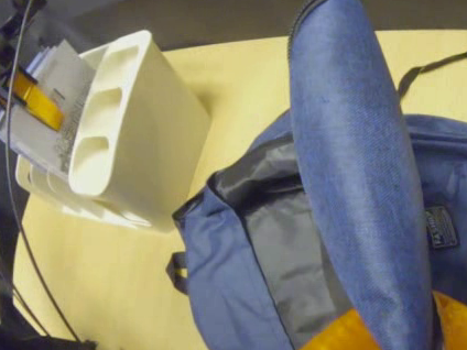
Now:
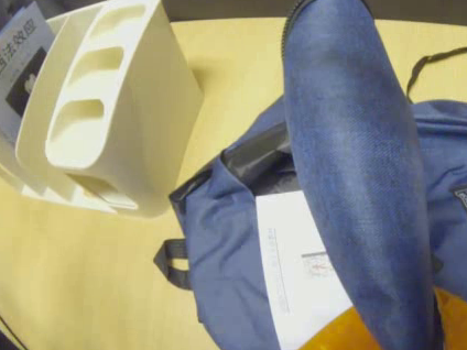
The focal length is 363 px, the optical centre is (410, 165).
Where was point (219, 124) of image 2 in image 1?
[223, 145]
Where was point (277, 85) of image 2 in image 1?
[278, 99]
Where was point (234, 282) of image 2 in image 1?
[221, 291]
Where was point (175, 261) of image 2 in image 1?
[181, 270]
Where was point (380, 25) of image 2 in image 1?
[377, 33]
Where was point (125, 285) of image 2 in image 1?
[142, 290]
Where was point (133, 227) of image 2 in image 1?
[151, 240]
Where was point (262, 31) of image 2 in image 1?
[262, 51]
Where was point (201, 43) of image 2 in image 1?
[212, 65]
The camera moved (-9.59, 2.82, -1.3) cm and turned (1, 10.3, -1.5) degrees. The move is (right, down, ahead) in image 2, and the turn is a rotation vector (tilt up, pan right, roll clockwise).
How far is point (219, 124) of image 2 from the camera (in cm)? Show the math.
Same point in image 1: (223, 145)
Lens distortion: too large to triangulate
Estimated depth ≈ 43.7 cm
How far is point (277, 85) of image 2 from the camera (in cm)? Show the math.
Same point in image 1: (278, 99)
Lens distortion: too large to triangulate
Estimated depth ≈ 47.8 cm
